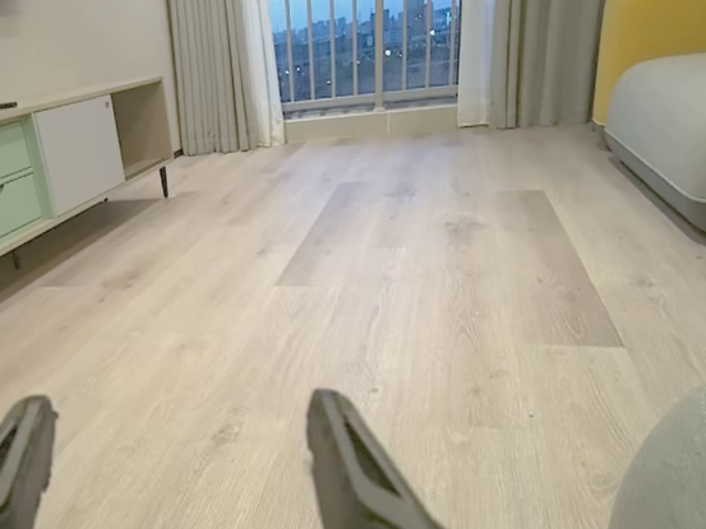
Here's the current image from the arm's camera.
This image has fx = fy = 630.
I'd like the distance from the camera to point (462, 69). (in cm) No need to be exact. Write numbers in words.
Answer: three hundred seventy-two centimetres
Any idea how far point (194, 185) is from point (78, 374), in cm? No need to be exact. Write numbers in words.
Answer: one hundred eighty-one centimetres
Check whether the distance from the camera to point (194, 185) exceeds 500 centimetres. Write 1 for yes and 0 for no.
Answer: 0
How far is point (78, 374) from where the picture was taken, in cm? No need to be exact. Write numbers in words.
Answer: one hundred twenty-three centimetres
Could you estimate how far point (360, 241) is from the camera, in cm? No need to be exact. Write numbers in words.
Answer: one hundred ninety-eight centimetres
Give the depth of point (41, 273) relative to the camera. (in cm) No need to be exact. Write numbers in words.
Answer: one hundred eighty-five centimetres
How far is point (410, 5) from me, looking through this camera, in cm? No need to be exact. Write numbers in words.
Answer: three hundred seventy-four centimetres
